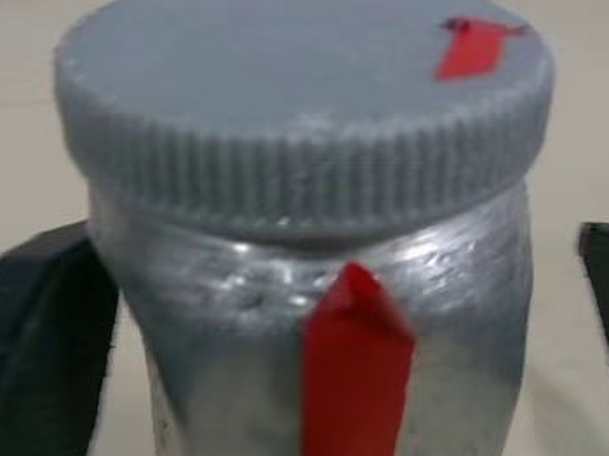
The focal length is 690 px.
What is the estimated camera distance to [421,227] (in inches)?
2.44

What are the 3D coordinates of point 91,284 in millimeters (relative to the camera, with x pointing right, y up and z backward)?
(-25, -6, -80)

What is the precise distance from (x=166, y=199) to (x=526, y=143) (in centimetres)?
3.4

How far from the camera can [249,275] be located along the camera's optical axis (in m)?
0.06

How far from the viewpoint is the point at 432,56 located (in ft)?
0.22

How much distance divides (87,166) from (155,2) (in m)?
0.03

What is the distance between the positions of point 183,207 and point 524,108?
0.03m

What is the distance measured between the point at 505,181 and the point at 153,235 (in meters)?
0.03

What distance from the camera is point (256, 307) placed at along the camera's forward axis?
0.206ft

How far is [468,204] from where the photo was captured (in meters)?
0.06

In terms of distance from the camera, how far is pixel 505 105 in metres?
0.06

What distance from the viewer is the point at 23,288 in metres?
0.07

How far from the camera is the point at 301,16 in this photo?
7.7 centimetres

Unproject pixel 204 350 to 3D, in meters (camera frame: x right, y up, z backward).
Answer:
(-0.010, -0.012, -0.066)

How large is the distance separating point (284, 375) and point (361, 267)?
0.041 feet

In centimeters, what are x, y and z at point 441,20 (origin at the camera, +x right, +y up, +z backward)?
(1.5, 2.3, -7.6)

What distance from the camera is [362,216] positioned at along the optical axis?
0.193ft
